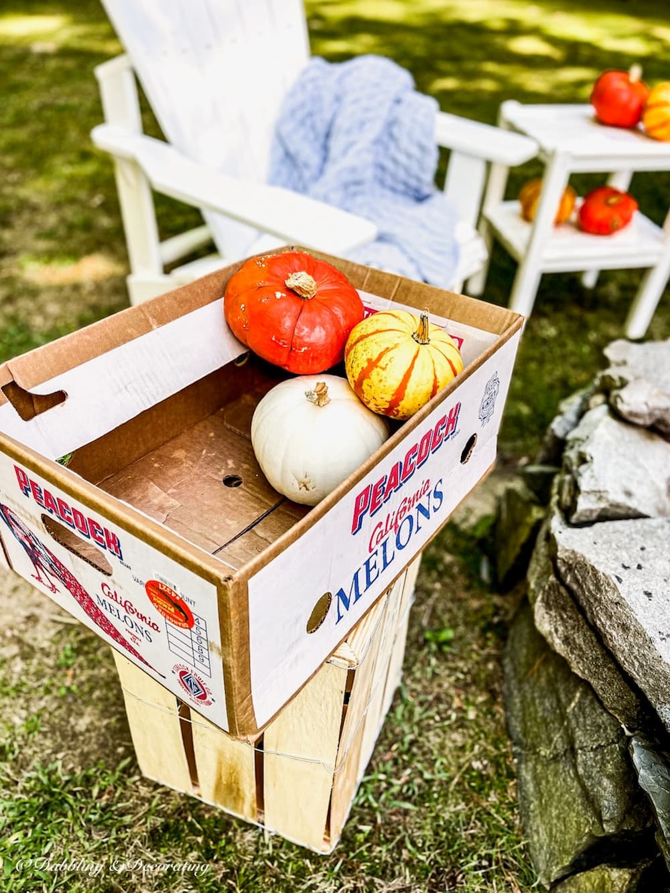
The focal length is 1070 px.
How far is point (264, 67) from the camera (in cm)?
226.5
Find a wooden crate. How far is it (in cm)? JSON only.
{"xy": [293, 743], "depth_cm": 140.8}
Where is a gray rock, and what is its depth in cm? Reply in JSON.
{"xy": [568, 764], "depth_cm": 153.7}
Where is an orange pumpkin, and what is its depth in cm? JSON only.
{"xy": [293, 310], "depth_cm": 134.8}
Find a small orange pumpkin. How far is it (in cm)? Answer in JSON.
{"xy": [399, 362], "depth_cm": 128.3}
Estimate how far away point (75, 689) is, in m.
1.750
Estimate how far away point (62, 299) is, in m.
2.727
